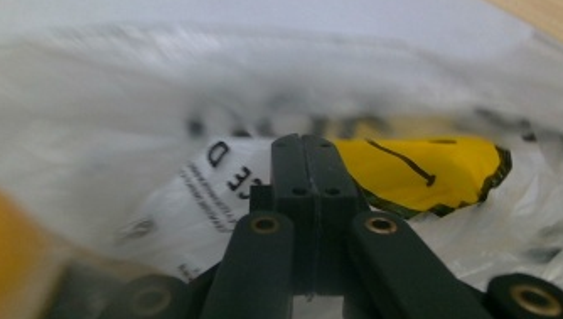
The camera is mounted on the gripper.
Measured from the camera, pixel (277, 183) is 8.5 centimetres away.
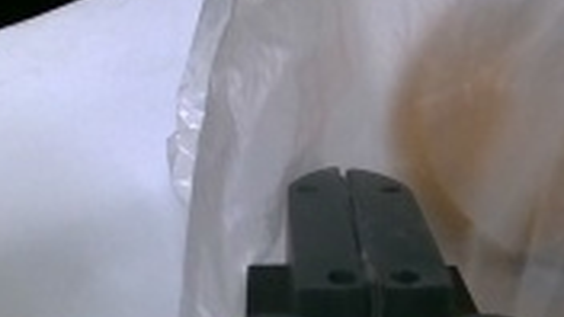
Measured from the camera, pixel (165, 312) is 25.7 centimetres away.
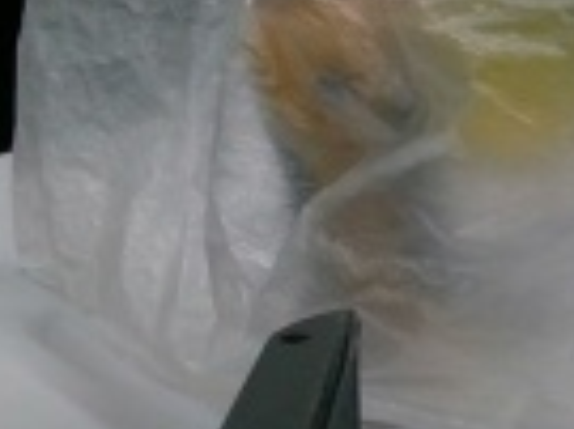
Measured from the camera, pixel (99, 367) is 37.4 centimetres away.
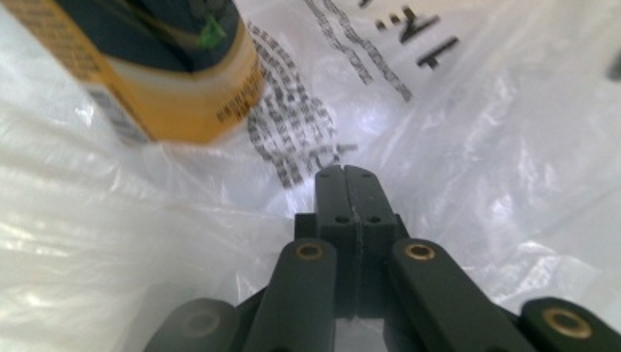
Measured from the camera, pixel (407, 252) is 7.0 centimetres away.
